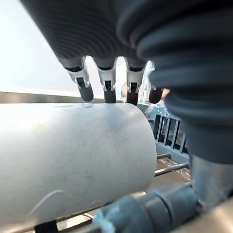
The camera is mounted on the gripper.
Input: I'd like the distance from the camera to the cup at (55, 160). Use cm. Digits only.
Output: 8.0
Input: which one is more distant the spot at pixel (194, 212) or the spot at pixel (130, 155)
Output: spot at pixel (130, 155)
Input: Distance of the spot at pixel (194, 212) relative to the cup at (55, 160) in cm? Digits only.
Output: 7.6
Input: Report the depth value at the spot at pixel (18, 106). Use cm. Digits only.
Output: 9.6
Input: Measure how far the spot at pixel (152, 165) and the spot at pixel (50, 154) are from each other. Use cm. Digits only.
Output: 6.6
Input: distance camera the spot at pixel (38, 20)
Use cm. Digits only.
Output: 7.6
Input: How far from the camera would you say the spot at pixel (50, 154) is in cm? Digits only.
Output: 8.0
